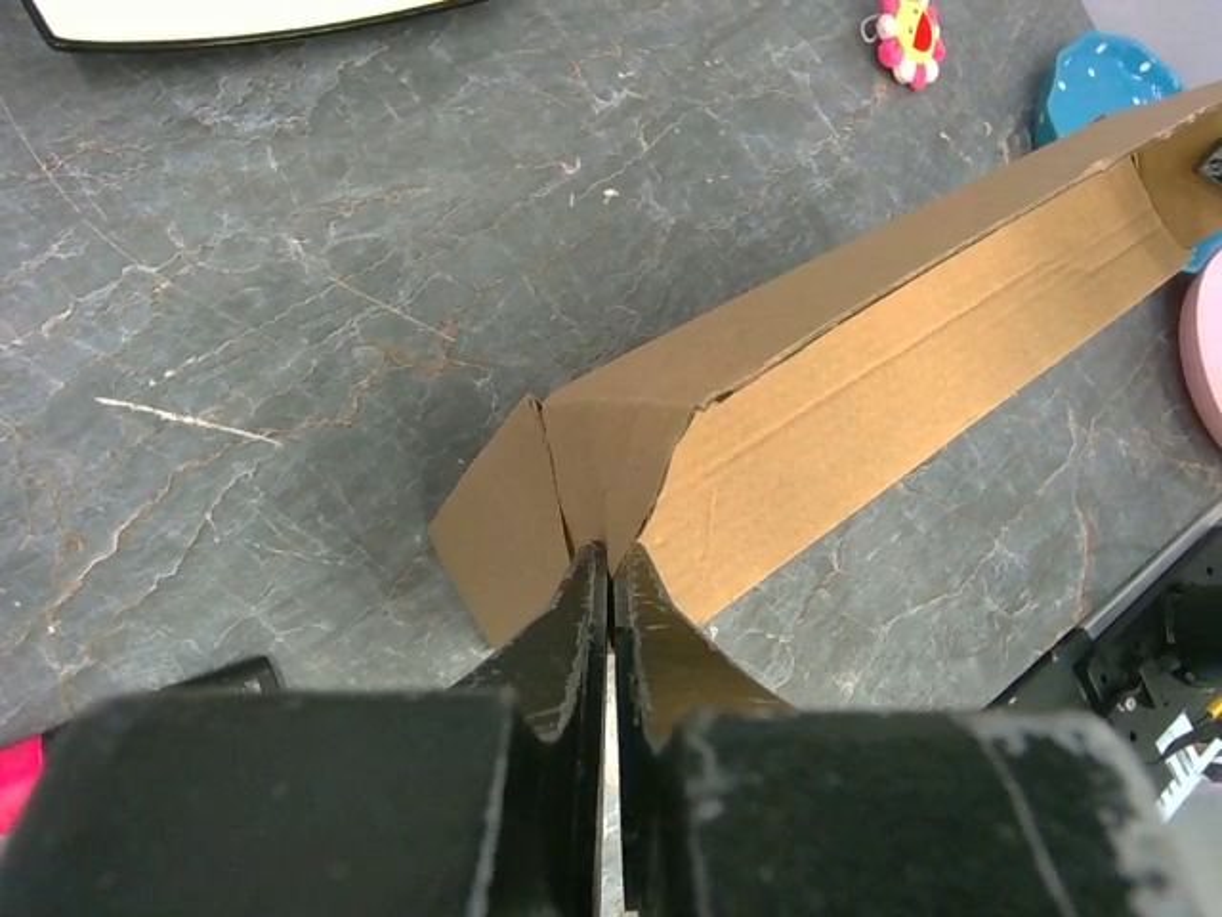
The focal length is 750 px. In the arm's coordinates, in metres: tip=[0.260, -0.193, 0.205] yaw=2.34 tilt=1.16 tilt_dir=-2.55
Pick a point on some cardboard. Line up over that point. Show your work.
Cardboard: pixel (745, 430)
Spot straight below the gripper: (452, 606)
Error right in the picture ~ 0.040 m
Error up in the picture ~ 0.033 m
Picture right, in the arm's axes = (cos(yaw), sin(yaw)) = (cos(2.34), sin(2.34)) = (-0.696, 0.718)
Picture up, in the arm's axes = (-sin(yaw), cos(yaw)) = (-0.718, -0.696)
Move = error right * picture right + error up * picture up = 0.040 * (-0.696, 0.718) + 0.033 * (-0.718, -0.696) = (-0.052, 0.006) m
Goal = tip + move = (0.260, -0.193) + (-0.052, 0.006) = (0.208, -0.187) m
Distance to move = sqrt((-0.052)**2 + 0.006**2) = 0.052 m
Lined up already (within 0.02 m)? 0.052 >= 0.02, so no
